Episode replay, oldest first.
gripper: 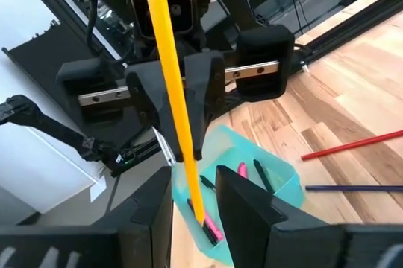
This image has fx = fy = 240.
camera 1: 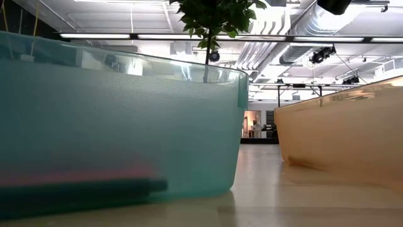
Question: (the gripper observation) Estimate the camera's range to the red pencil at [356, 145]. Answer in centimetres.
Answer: 38.9 centimeters

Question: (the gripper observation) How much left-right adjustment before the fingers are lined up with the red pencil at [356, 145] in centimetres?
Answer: right 28.6 centimeters

